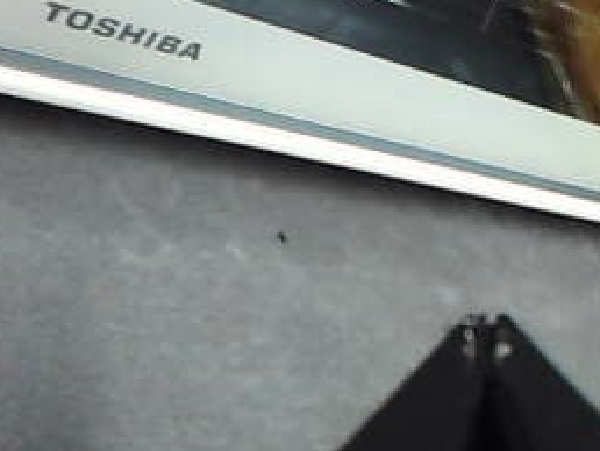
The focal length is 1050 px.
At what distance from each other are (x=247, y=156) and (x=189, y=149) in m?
0.02

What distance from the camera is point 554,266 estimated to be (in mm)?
412

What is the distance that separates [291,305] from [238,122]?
0.06 metres

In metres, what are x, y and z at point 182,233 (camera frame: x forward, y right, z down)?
(0.320, -0.034, 0.002)

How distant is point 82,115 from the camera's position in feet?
1.08

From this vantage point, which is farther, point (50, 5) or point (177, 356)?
point (177, 356)

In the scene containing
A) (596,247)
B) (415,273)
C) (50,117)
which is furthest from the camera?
(596,247)

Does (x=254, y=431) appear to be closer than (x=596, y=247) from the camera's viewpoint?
Yes

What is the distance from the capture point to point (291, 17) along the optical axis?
284 millimetres

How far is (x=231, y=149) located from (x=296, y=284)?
0.05m

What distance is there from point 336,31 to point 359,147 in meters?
0.05

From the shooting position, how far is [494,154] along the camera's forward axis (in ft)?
1.17

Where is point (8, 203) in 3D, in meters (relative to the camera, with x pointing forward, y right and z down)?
(0.295, -0.075, -0.006)

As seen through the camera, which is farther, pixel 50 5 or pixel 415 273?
pixel 415 273

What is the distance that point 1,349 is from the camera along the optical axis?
10.56 inches

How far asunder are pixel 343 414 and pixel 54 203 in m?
0.10

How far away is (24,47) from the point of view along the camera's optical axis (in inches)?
10.83

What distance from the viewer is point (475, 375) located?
0.11 metres

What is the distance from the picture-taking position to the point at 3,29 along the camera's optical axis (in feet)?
0.88

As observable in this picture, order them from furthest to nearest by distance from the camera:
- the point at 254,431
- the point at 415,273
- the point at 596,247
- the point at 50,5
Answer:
the point at 596,247 → the point at 415,273 → the point at 254,431 → the point at 50,5

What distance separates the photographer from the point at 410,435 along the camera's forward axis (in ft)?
0.32

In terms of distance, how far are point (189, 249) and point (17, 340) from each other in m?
0.06

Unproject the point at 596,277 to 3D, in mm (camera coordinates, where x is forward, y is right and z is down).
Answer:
(424, 121, 22)
